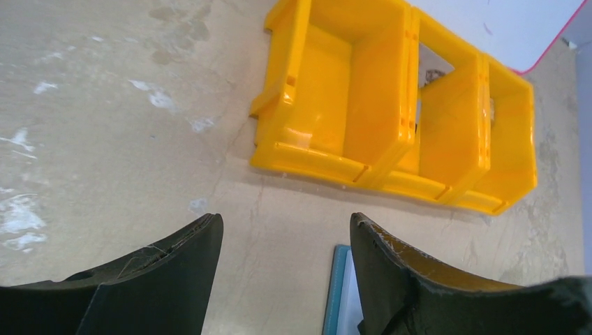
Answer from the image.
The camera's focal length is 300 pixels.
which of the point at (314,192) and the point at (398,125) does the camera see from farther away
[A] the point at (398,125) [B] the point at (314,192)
B

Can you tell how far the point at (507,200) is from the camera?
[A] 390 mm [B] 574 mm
A

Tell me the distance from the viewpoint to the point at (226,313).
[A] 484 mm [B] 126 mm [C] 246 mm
C

